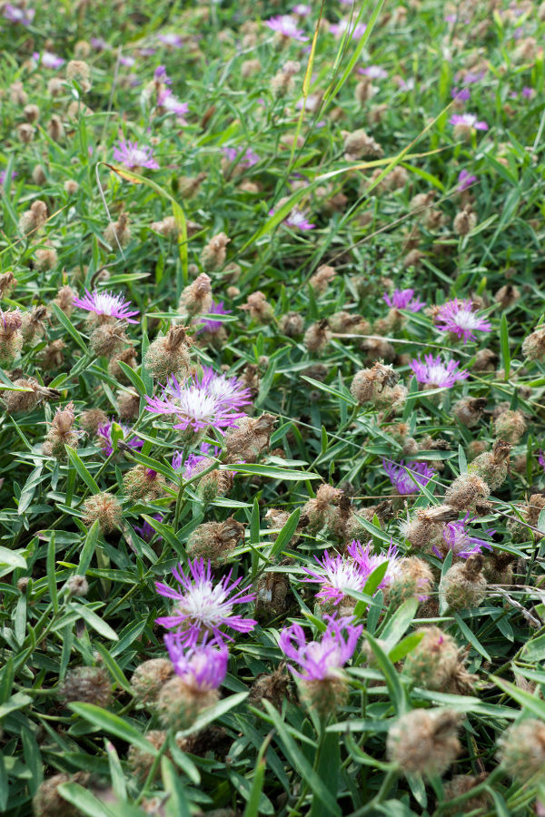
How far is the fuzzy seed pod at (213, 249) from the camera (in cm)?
115.2
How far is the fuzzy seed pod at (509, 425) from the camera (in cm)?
106.1
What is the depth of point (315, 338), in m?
1.117
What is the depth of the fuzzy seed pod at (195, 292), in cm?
105.7
